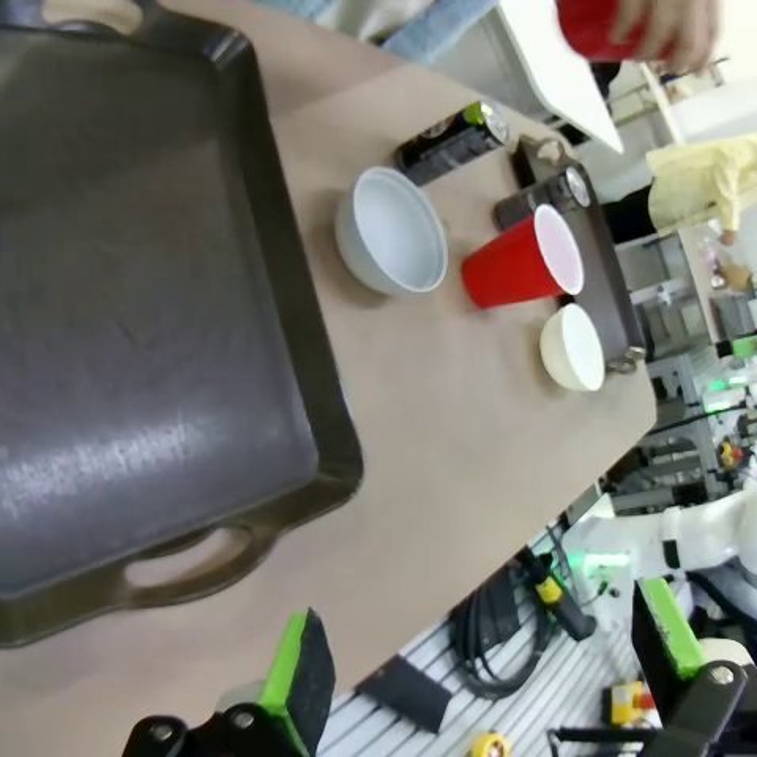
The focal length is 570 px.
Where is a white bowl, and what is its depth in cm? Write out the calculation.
Pixel: (390, 240)
Endpoints: (360, 177), (417, 292)
Span in the image = √((417 - 360)² + (292 - 177)²) = 128 px
Physical span ≈ 10.8 cm
Depth = focal length · physical span / span in the image = 570 · 10.8 / 128 = 48.1 cm
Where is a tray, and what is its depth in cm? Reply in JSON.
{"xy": [149, 398], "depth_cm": 30.1}
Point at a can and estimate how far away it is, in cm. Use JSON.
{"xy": [467, 134], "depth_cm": 46.7}
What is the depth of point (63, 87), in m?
0.265
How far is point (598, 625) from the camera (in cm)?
90.1
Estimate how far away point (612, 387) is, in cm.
85.5
